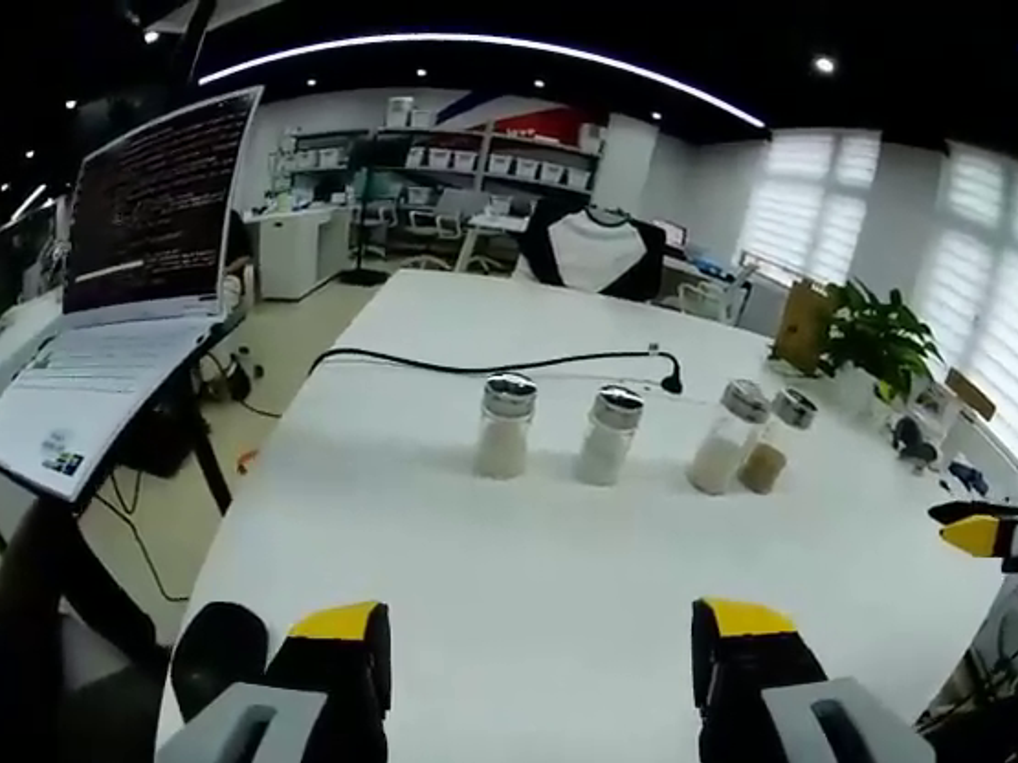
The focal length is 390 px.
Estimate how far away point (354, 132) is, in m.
3.35
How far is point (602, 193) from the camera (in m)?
4.21
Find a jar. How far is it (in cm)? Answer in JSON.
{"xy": [729, 441], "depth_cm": 36.7}
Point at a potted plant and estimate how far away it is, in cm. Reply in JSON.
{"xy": [864, 356], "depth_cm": 72.4}
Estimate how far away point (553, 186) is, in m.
4.11
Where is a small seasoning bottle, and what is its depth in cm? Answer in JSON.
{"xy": [509, 393], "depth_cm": 31.3}
